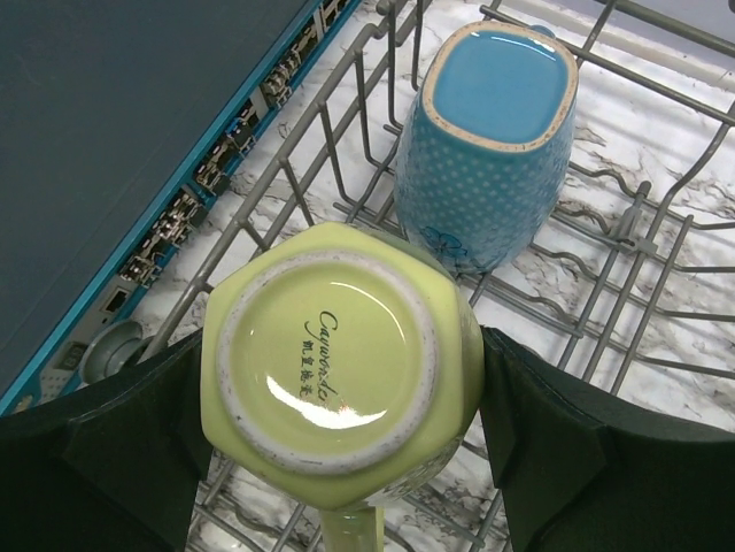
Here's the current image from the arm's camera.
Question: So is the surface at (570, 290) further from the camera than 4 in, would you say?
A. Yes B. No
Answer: A. Yes

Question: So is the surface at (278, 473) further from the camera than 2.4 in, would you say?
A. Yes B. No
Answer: A. Yes

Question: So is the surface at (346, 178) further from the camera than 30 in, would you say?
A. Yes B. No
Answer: B. No

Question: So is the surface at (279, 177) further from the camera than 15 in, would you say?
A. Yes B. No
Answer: B. No

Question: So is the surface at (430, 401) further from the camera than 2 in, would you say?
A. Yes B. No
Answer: A. Yes

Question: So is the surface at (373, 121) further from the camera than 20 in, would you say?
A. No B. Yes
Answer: A. No

